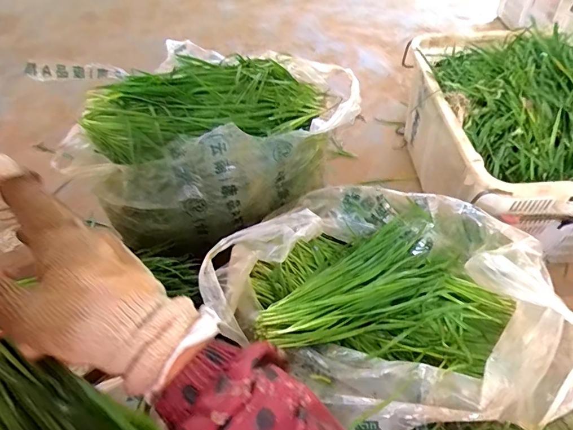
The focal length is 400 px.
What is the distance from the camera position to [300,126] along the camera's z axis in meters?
0.808

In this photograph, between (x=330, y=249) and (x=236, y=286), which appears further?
(x=330, y=249)

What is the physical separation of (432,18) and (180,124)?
1.537m

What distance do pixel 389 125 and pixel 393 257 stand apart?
75.7 centimetres

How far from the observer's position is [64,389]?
27.9 centimetres

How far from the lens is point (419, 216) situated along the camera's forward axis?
2.683 ft

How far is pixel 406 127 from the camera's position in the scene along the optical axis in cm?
130.8

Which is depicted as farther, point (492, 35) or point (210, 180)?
point (492, 35)

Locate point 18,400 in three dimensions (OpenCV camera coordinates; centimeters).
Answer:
(-17.6, 12.2, 26.4)

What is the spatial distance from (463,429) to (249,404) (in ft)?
2.318

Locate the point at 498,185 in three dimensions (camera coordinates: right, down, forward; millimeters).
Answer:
(425, -59, 804)

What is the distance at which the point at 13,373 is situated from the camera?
0.261 metres

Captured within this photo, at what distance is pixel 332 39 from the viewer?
67.88 inches

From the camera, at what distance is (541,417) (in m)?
0.518

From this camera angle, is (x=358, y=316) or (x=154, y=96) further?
(x=154, y=96)

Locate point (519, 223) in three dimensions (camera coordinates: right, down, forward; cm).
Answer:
(50.7, 1.8, 87.4)

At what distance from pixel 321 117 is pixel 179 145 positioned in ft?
0.967

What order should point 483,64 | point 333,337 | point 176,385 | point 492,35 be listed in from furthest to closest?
point 492,35 → point 483,64 → point 333,337 → point 176,385

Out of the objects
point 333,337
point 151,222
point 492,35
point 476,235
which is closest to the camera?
point 333,337

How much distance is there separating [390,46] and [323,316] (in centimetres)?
145.9

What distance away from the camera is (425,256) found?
0.760m

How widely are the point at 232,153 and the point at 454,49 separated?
697 millimetres

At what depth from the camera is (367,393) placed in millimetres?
554
